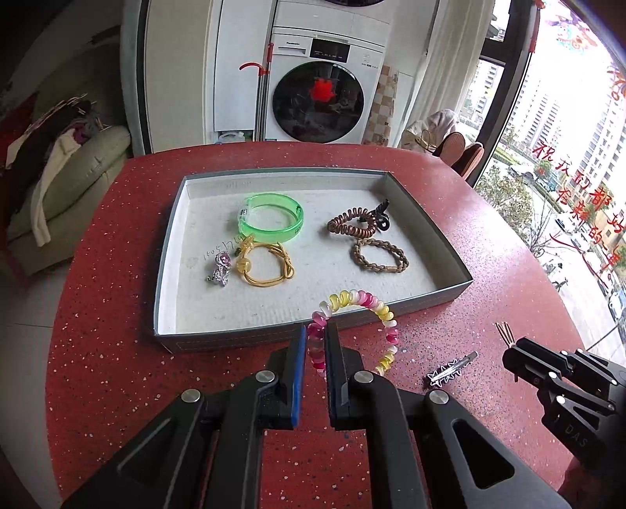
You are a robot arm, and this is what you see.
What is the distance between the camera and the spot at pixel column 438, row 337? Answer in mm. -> About 208 mm
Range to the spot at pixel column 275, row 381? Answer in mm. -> About 74 mm
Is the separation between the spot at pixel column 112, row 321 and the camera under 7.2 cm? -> No
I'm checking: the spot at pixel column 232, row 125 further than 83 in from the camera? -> No
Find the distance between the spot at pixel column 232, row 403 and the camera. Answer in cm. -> About 6.1 cm
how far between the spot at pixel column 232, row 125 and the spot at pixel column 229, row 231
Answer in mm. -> About 1183 mm
